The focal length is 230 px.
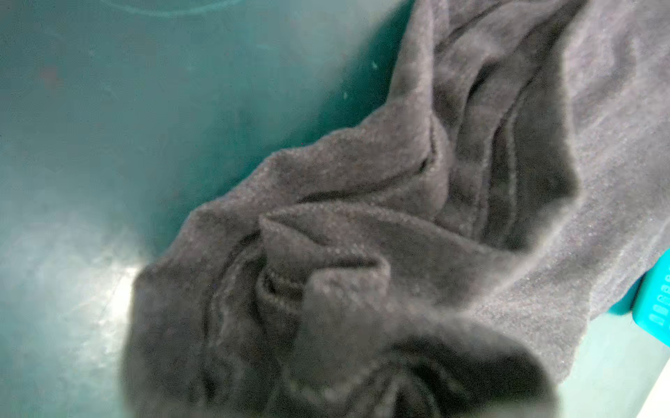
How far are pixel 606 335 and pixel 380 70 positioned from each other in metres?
0.319

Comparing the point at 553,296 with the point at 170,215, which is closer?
the point at 170,215

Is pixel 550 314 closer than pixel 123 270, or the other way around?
pixel 123 270

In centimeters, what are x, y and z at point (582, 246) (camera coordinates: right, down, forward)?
(14.4, 2.3, 13.5)

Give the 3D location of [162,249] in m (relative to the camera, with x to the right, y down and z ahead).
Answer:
(-0.052, 0.013, 0.071)

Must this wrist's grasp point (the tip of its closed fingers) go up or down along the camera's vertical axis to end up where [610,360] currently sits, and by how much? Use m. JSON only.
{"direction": "down", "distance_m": 0.102}

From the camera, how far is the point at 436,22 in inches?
3.32

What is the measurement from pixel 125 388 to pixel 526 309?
183mm

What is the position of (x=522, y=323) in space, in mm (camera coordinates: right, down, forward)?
(107, 63, 132)

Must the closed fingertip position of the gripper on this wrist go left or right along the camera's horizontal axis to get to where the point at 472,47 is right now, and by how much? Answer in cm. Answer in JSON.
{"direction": "right", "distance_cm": 5.1}

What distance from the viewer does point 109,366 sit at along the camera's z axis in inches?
2.84

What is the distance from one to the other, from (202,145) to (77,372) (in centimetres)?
7.3

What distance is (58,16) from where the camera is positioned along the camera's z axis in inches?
2.00

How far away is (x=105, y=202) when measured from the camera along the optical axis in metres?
0.063

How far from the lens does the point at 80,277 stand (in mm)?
64

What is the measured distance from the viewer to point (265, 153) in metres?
0.076

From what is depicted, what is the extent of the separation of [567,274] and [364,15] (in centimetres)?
17.1

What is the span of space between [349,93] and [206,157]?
0.051 meters

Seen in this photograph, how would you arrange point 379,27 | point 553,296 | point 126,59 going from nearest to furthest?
1. point 126,59
2. point 379,27
3. point 553,296

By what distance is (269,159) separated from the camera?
0.244 feet

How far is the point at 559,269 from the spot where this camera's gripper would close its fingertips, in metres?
0.138

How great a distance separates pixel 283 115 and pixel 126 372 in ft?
0.296

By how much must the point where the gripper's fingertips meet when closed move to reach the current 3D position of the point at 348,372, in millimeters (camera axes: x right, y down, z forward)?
(5, 0, -21)

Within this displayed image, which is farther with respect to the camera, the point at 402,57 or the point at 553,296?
the point at 553,296

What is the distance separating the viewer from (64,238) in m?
0.060

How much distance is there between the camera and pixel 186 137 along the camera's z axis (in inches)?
2.61

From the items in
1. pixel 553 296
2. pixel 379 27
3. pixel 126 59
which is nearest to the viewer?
pixel 126 59
